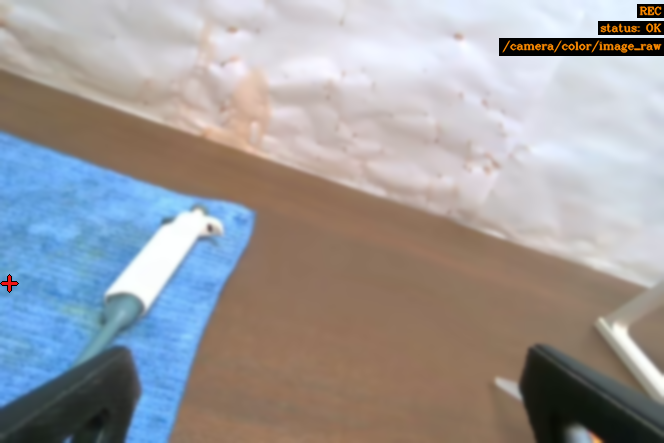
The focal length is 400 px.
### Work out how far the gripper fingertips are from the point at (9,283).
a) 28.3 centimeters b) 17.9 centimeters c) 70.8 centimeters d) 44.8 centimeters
a)

